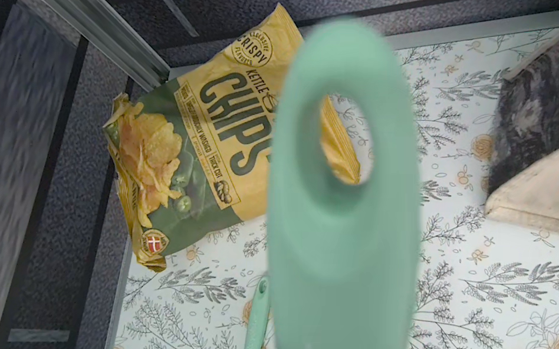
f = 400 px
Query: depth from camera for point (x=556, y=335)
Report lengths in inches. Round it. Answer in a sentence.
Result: In camera coordinates, point (x=556, y=335) has a depth of 13 in.
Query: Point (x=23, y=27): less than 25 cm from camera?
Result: no
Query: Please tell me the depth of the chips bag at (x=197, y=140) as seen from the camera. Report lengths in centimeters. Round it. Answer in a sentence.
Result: The chips bag at (x=197, y=140) sits 41 cm from the camera.
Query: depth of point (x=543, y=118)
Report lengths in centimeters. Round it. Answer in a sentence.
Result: The distance from the camera to point (x=543, y=118) is 34 cm.
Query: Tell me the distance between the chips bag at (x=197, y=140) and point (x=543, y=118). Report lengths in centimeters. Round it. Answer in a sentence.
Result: Point (x=543, y=118) lies at a distance from the chips bag at (x=197, y=140) of about 33 cm.
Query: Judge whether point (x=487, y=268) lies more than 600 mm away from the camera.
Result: no
